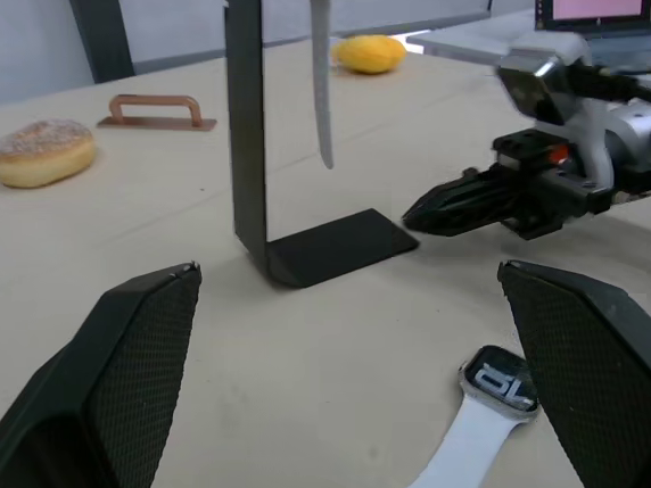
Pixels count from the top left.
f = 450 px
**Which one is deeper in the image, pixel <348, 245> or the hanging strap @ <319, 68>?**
Pixel <348, 245>

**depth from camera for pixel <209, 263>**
About 29.3 cm

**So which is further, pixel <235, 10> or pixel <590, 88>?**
Pixel <590, 88>

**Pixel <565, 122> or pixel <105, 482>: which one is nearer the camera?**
Pixel <105, 482>

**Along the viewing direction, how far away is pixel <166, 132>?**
About 48.9 cm

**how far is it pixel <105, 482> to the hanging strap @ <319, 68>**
About 21.4 cm

